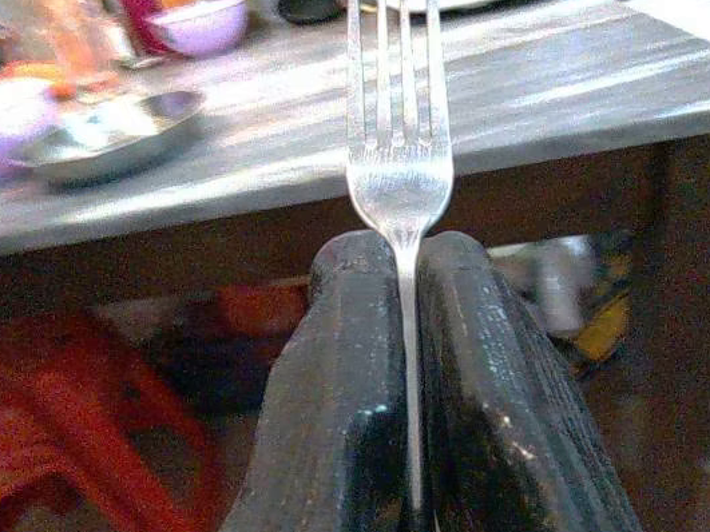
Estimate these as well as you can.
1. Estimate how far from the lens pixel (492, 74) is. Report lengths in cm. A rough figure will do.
Looks like 41 centimeters.
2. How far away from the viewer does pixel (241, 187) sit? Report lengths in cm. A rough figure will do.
33 centimeters.
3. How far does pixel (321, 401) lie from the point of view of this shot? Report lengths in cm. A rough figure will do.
Its depth is about 6 centimeters.
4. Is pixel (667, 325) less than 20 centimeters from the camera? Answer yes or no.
No
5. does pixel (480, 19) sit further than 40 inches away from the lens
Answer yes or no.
No
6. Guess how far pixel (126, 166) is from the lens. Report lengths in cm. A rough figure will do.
The camera is 40 centimeters from pixel (126, 166).
